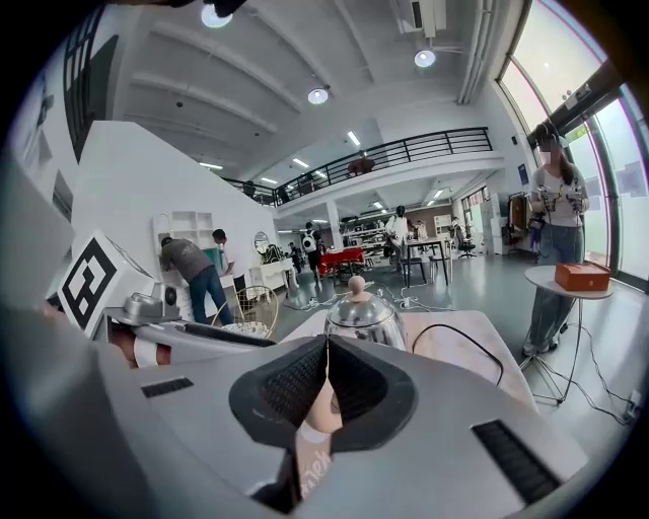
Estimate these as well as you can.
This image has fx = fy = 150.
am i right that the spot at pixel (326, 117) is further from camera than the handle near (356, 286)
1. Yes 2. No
1
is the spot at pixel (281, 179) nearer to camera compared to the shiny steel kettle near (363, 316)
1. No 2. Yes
1
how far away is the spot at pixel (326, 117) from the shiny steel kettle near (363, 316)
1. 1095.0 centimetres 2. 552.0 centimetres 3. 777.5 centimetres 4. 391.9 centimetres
2
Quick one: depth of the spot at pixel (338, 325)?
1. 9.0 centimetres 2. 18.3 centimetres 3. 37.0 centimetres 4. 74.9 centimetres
2
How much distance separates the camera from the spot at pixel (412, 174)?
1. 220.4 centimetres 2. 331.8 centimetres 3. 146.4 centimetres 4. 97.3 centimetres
2
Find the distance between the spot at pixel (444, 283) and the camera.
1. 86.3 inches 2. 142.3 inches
1
